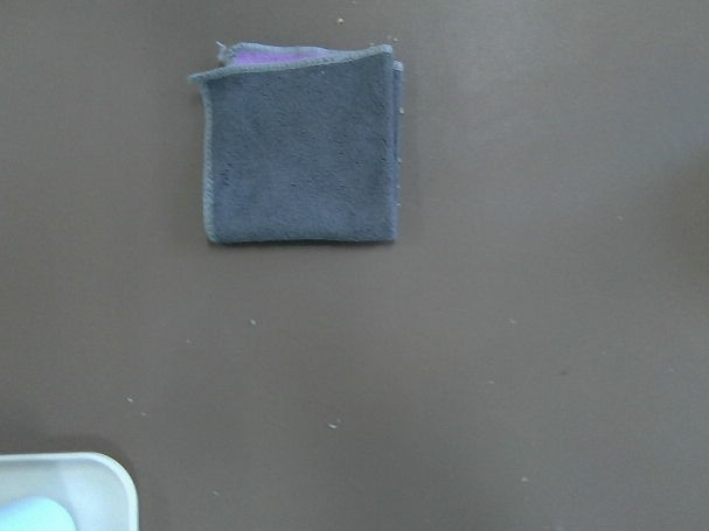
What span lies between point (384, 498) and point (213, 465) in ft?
0.37

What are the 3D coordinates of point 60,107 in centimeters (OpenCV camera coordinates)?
(-20.4, -11.0, 37.4)

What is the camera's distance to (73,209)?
14.53 inches

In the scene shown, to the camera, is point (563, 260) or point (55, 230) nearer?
point (563, 260)

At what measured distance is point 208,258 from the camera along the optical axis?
358 mm

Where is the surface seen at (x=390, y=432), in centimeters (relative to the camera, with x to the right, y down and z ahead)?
(2.3, 10.5, 34.0)

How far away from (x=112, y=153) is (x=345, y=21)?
7.12 inches

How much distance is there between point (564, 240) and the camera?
33.7 cm

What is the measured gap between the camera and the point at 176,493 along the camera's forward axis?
350 mm

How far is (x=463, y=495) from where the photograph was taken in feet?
1.09

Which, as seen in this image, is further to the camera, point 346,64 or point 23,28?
point 23,28

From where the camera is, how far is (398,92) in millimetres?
345

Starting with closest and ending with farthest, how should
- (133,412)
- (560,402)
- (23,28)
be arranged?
(560,402) → (133,412) → (23,28)

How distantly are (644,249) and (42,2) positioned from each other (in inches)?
17.31

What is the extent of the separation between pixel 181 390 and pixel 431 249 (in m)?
0.19

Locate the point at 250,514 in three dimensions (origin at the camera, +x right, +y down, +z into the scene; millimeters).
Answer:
(-66, 158, 345)

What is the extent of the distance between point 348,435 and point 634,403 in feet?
0.58

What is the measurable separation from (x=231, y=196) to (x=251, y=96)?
67 millimetres

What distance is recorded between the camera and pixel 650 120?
13.22 inches

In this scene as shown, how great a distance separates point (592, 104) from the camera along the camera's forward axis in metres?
0.34

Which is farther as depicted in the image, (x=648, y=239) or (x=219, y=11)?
(x=219, y=11)

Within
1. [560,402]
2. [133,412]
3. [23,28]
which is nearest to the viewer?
[560,402]

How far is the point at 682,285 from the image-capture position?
0.33 meters
